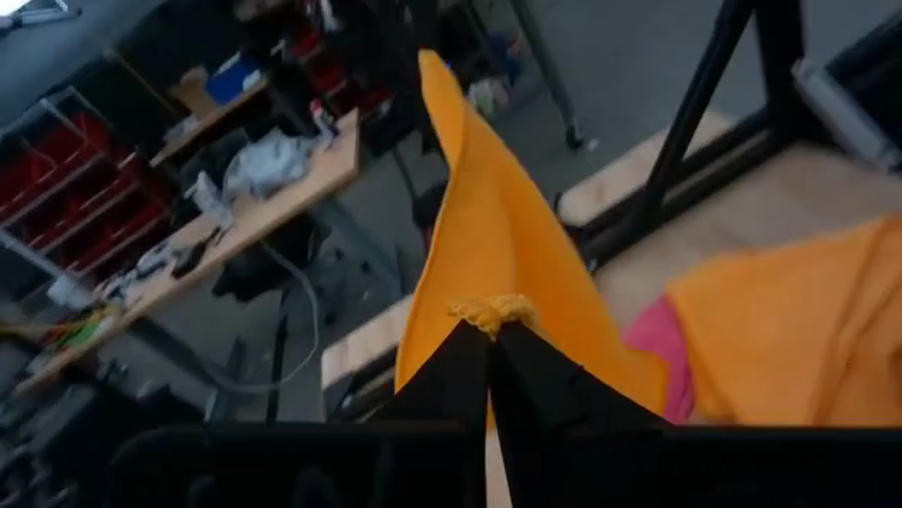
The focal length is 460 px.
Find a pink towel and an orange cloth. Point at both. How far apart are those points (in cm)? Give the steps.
Pink towel: pixel (656, 337), depth ~ 46.9 cm
Orange cloth: pixel (791, 309), depth ~ 41.8 cm
Gap in the image plane ~ 10.9 cm
Depth gap = 46.9 - 41.8 = 5.1 cm
Distance = sqrt(gap in the image plane**2 + depth gap**2) = sqrt(10.9**2 + 5.1**2) = 12.0 cm
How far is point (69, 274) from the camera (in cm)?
397.9
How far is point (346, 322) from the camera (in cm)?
242.5
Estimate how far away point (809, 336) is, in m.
0.39
